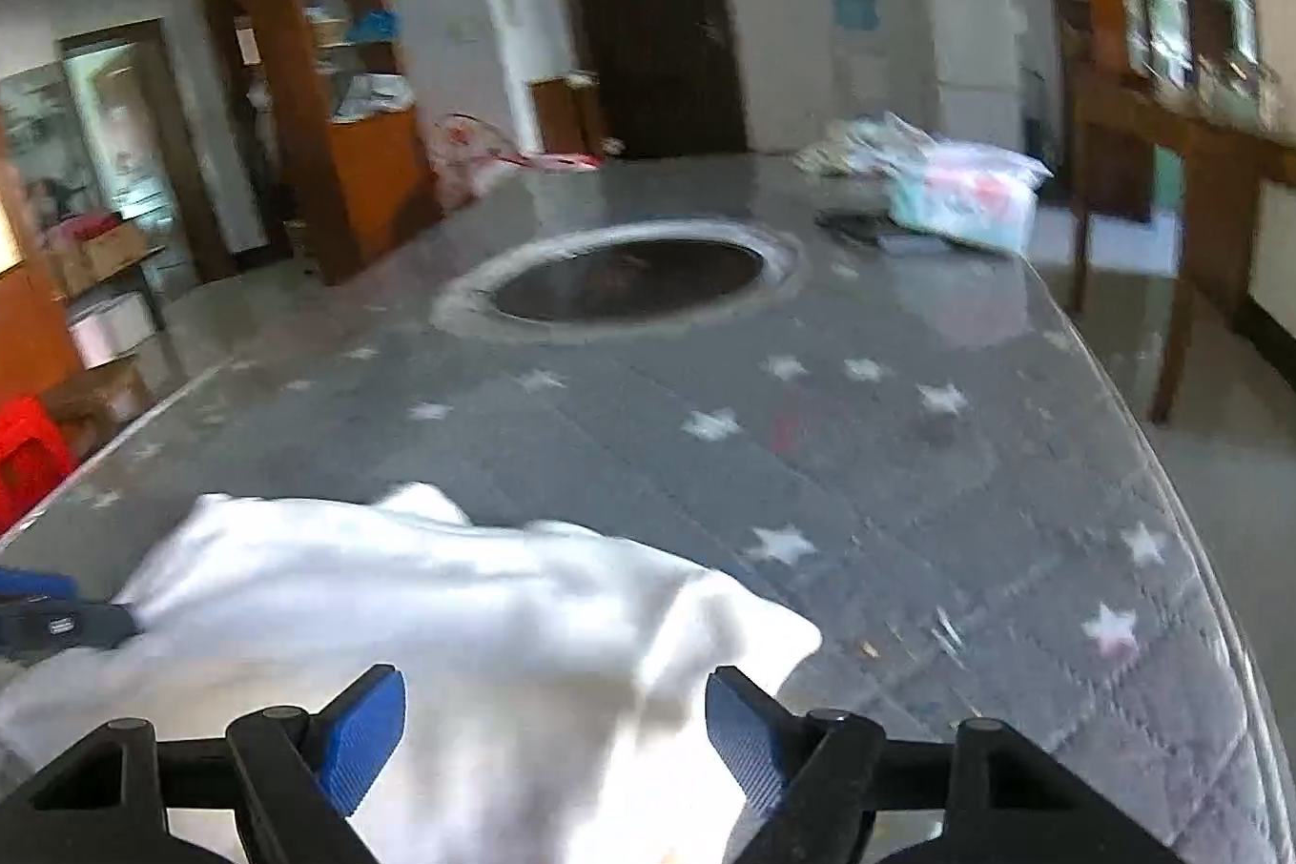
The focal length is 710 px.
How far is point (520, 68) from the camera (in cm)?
336.6
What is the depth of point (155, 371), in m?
2.998
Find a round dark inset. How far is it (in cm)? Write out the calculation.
Position in the image: (641, 279)
Edges: (490, 298), (764, 265)
Span in pixels = sqrt((764 - 490)**2 + (298 - 265)**2) = 276 px
True span ~ 22.8 cm
Distance = focal length * true span / span in pixels = 710 * 22.8 / 276 = 58.7 cm
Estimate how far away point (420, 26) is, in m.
3.193
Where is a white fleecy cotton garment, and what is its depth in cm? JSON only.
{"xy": [556, 654], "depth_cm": 19.9}
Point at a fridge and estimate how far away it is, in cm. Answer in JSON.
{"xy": [975, 30], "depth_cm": 256.9}
